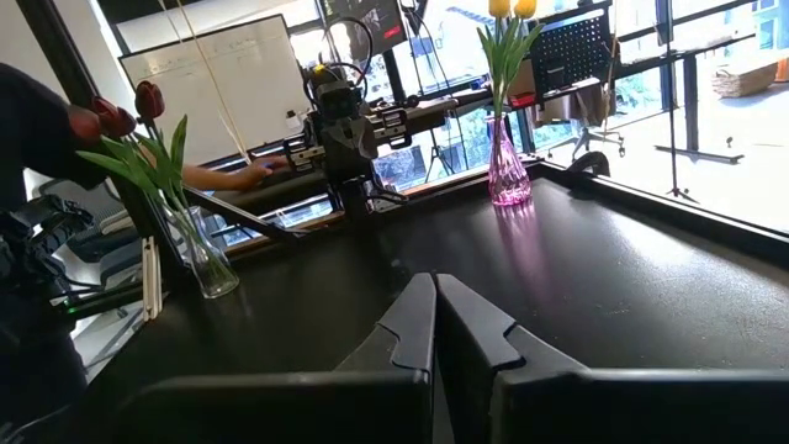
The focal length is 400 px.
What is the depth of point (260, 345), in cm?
47.0
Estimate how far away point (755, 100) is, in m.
3.578
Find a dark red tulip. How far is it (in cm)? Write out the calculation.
Pixel: (149, 100)
Endpoints: (150, 83), (150, 123)
Apparent size = 123 - 83 = 40 px
Actual size ≈ 5.1 cm
Depth = focal length * actual size / apparent size = 400 * 5.1 / 40 = 51.0 cm
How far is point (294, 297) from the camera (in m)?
0.567
